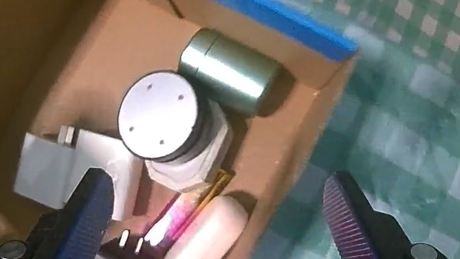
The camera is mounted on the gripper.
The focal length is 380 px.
Q1. Grasp planning: width of the metal tin at (239, 75)? Answer in a sentence.
A1. The width across the metal tin at (239, 75) works out to 4.1 centimeters.

Q2. What depth would a depth sensor at the camera report for the round silver puck at (161, 114)? Answer in a sentence.
A2. Along the camera's viewing axis, the round silver puck at (161, 114) is 23.8 centimeters out.

Q3. Between the metal tin at (239, 75) and the cardboard box at (73, 15), which is at greater depth? Answer in a sentence.
A3. Of the metal tin at (239, 75) and the cardboard box at (73, 15), the one sitting further away is the cardboard box.

Q4. Estimate the physical length of the metal tin at (239, 75) from the picture. Answer in a sentence.
A4. At full length, the metal tin at (239, 75) measures close to 6.3 centimeters.

